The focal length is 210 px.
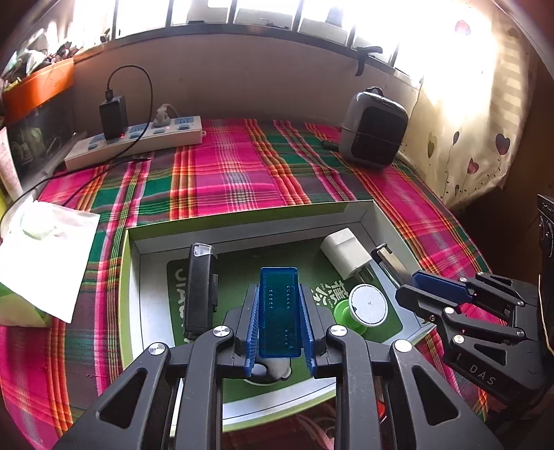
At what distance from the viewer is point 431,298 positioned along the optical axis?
11.7 cm

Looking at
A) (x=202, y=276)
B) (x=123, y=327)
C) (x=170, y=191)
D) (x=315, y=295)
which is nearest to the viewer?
(x=123, y=327)

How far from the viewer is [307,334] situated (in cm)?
8.2

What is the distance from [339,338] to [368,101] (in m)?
0.344

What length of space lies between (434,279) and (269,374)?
14.5cm

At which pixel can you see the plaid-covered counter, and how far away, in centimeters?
(225, 166), 27.2 centimeters

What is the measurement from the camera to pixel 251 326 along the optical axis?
8.2cm

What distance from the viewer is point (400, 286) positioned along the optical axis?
0.142 meters

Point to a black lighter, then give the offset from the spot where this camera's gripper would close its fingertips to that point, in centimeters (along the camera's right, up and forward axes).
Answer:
[201, 287], offset (-5.0, 0.0, 0.2)

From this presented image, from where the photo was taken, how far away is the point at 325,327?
82 mm

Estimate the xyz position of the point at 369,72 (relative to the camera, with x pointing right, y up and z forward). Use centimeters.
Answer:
(23.9, 41.6, 39.0)

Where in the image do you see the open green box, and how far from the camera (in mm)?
(242, 213), 171 mm

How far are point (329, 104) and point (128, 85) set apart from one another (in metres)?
0.488

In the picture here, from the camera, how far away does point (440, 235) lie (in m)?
0.273

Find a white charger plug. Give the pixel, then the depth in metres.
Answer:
(346, 254), 0.179 metres

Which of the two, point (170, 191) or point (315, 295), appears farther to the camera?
point (170, 191)

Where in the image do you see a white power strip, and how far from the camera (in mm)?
[141, 144], 262 mm

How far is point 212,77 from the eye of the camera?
0.355 metres

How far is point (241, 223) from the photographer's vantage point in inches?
7.01

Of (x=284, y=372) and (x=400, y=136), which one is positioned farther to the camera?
(x=400, y=136)

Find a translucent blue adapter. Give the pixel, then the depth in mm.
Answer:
[279, 305], 113 mm

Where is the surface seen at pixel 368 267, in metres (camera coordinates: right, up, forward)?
(0.093, -0.033, 0.201)

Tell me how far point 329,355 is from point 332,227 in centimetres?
16.8
